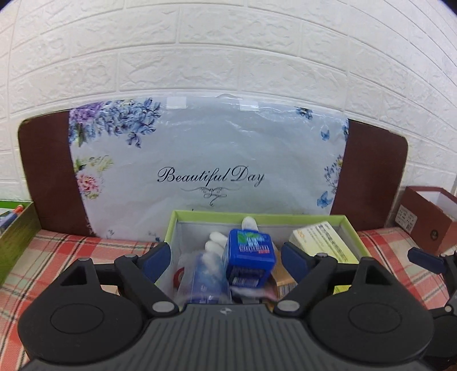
### What width must the gripper clear to close on the blue cube-shaped mint container seen at column 248, row 257? Report lengths in cm. A rough figure will do.
About 6 cm

### The yellow medicine box seen at column 326, row 243 — depth? Report lengths in cm. A rough figure will do.
About 25 cm

### Tell which is farther away: the green open box seen at column 351, row 231 or the brown board seen at column 371, row 171.
The brown board

### What distance separates the blue cube-shaped mint container seen at column 248, row 257 from the camera? Report lengths in cm. A rough figure will do.
About 22 cm

